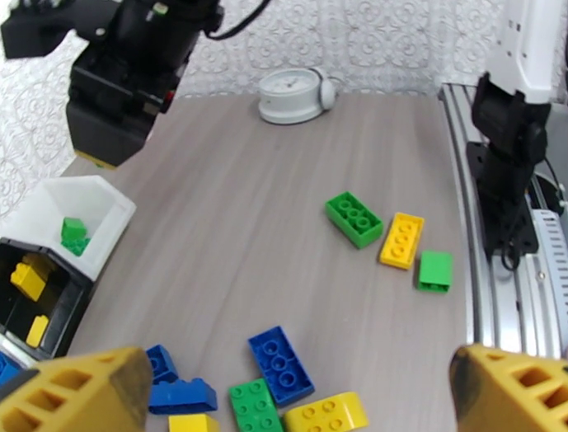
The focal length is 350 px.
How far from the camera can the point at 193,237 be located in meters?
0.40

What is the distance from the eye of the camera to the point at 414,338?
0.28 metres

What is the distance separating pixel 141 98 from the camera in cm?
17.2

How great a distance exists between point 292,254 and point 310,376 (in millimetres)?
136

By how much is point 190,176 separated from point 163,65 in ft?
1.07

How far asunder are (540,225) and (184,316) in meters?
0.42

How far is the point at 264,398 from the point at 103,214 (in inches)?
13.44

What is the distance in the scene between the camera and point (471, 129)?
47.3cm

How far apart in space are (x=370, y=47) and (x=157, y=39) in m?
0.55

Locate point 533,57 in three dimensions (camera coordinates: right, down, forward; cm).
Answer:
(22.8, -14.3, 22.1)

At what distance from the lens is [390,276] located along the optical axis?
32.4cm

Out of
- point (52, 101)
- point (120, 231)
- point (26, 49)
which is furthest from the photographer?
point (52, 101)

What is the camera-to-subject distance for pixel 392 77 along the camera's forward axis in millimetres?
623

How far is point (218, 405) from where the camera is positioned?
10.19 inches

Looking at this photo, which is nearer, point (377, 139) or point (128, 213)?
point (128, 213)

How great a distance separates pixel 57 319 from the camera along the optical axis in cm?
29.3

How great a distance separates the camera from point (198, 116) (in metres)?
0.63

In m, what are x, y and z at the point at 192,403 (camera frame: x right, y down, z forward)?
(-0.074, 0.150, 0.237)

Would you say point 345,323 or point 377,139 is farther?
point 377,139

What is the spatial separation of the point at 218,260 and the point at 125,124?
0.21 m

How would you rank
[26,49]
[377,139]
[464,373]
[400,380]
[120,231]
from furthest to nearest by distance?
[377,139] > [120,231] > [400,380] > [26,49] > [464,373]

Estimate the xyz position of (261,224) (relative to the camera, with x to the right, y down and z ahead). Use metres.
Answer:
(-0.025, 0.010, 0.401)

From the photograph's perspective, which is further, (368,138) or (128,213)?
(368,138)
